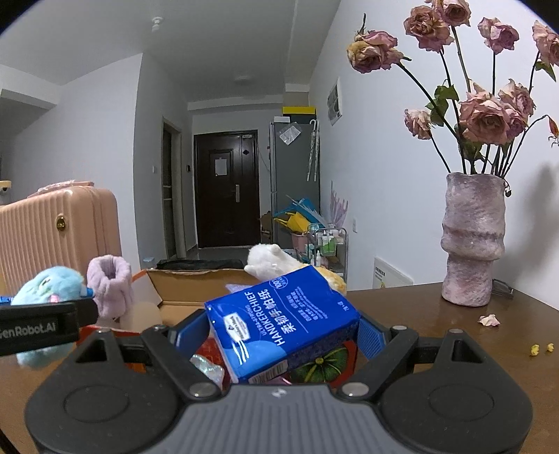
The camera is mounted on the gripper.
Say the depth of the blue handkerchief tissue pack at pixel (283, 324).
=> Approximately 0.12 meters.
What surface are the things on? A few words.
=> A brown table
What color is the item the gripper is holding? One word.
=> Blue
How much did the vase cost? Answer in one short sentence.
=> I can't tell the vase's price from the photo.
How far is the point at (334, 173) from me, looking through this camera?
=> It's roughly 2.22 meters from the lens.
